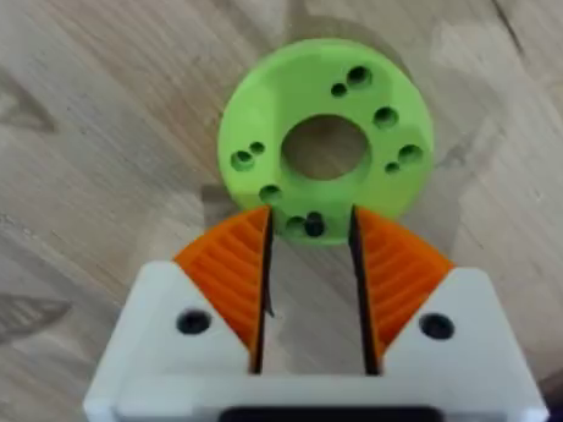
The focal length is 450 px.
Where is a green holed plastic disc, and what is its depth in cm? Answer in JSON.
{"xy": [324, 76], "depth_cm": 16.7}
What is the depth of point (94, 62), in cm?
18.2
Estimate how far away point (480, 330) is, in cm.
9.3
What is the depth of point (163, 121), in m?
0.195
